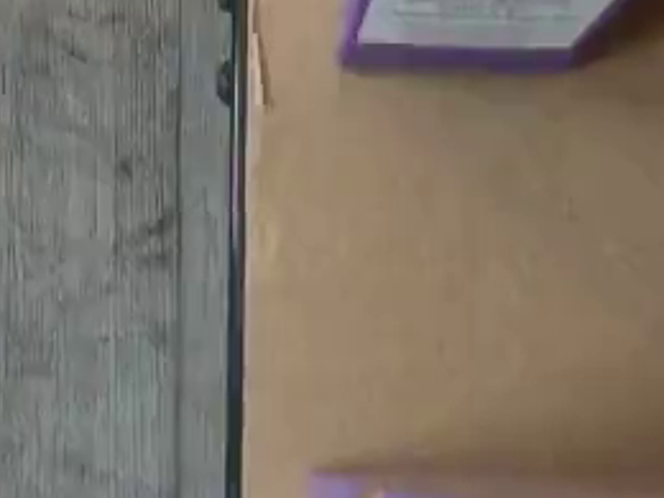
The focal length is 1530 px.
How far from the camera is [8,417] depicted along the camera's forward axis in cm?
37.7

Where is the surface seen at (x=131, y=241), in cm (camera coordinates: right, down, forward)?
(-5.0, -0.2, 38.4)

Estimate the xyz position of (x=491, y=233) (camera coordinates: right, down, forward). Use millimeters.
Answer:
(33, -3, 319)

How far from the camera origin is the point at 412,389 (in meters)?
0.315

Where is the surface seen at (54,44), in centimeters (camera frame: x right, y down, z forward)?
(-7.0, -5.1, 38.9)

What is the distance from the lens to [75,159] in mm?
386

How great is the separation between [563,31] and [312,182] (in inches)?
2.38

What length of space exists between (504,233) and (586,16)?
55mm

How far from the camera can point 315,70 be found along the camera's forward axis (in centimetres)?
32.2

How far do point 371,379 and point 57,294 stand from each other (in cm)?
10.3

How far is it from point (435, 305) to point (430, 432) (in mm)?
26

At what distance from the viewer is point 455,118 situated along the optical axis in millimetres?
321

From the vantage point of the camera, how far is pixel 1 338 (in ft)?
1.243

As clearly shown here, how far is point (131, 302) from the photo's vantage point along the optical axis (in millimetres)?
383

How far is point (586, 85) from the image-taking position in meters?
0.323

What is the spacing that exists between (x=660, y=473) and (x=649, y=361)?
23 mm

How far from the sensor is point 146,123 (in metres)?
0.388
